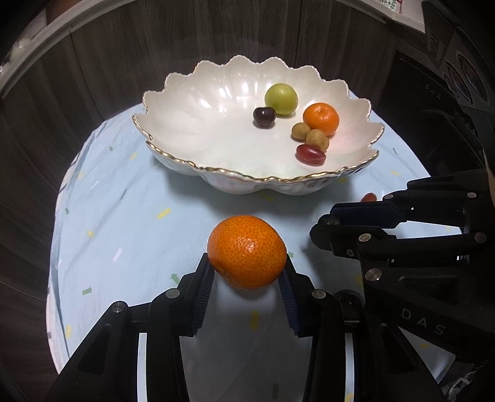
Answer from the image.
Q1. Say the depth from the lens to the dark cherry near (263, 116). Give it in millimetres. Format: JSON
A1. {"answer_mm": 217}

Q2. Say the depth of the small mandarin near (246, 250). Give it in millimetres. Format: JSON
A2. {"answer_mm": 90}

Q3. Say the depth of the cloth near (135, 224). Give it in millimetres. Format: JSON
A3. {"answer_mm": 163}

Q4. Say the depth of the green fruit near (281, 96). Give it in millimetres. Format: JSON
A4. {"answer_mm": 221}

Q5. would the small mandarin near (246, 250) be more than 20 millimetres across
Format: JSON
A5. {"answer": true}

